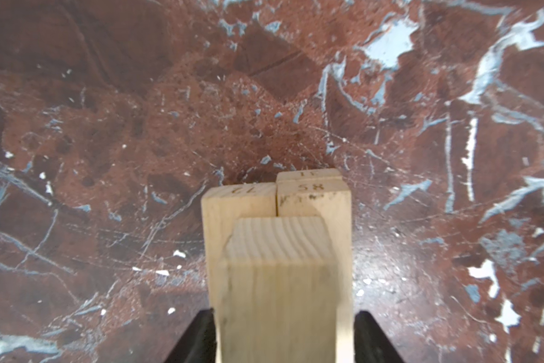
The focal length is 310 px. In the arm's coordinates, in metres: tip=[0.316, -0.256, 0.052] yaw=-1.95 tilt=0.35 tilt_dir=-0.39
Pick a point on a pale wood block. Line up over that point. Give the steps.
Pale wood block: pixel (276, 315)
Going straight down, the gripper lands at: (286, 333)
Gap right in the picture ≈ -0.002 m
Gap up in the picture ≈ 0.016 m
Picture right, in the arm's axes = (cos(yaw), sin(yaw)) = (cos(-1.95), sin(-1.95)) = (-0.370, -0.929)
Picture up, in the arm's axes = (-sin(yaw), cos(yaw)) = (0.929, -0.370)
Move = gap right × picture right + gap up × picture up = -0.002 × (-0.370, -0.929) + 0.016 × (0.929, -0.370) = (0.016, -0.004) m
Target = tip + move = (0.316, -0.256) + (0.016, -0.004) = (0.332, -0.260) m
Distance to move = √(0.016² + (-0.004)²) = 0.016 m
Lined up before the move (within 0.02 m)? 0.016 < 0.02, so yes
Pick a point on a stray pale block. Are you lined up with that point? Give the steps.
Stray pale block: pixel (322, 196)
Going straight down, the gripper lands at: (286, 333)
Gap right in the picture ≈ 0.012 m
Gap up in the picture ≈ 0.037 m
Picture right, in the arm's axes = (cos(yaw), sin(yaw)) = (cos(-1.95), sin(-1.95)) = (-0.370, -0.929)
Picture up, in the arm's axes = (-sin(yaw), cos(yaw)) = (0.929, -0.370)
Move = gap right × picture right + gap up × picture up = 0.012 × (-0.370, -0.929) + 0.037 × (0.929, -0.370) = (0.030, -0.025) m
Target = tip + move = (0.316, -0.256) + (0.030, -0.025) = (0.346, -0.281) m
Distance to move = √(0.030² + (-0.025)²) = 0.039 m
Lined up (within 0.02 m)? 0.039 ≥ 0.02, so no
